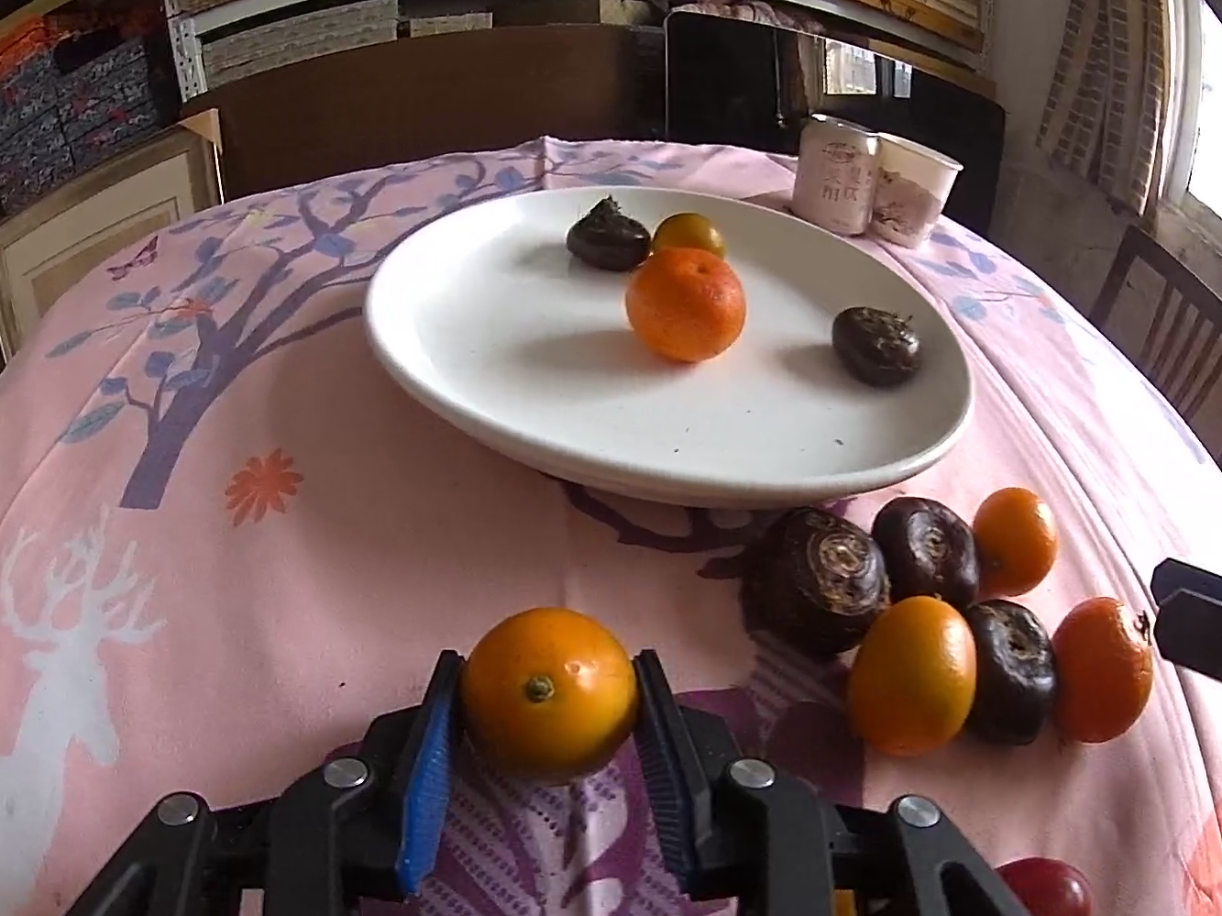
For the white plate at pixel (495, 329) versus the cloth at pixel (194, 548) in the camera frame, the vertical direction is up.
For the smooth yellow-orange fruit at pixel (912, 680) to get to the cloth at pixel (194, 548), it must be dragged across the image to the left.
Measured against the cloth at pixel (194, 548), the orange at pixel (545, 680) falls to the right in the image.
Which way the white plate at pixel (495, 329) moves to reach the smooth yellow-orange fruit at pixel (912, 680), left or right in the image: right.
In distance from the camera, the cloth at pixel (194, 548) compared with the orange at pixel (545, 680) is farther.
